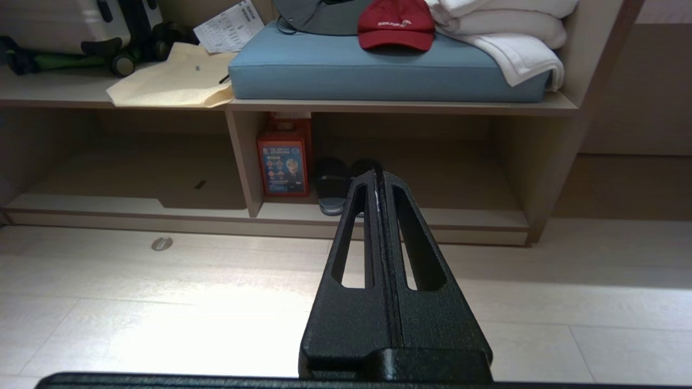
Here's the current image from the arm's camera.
Q1. Report the point-to-point distance between the point at (619, 140) and the shoe shelf at (460, 213). [millimetres]
A1. 826 mm.

Q2. What's nearer the camera in this picture, the point at (619, 140) or the point at (107, 214)?
A2. The point at (107, 214).

Q3. Report the depth value at the point at (567, 343). [millimetres]
A3. 791 mm.

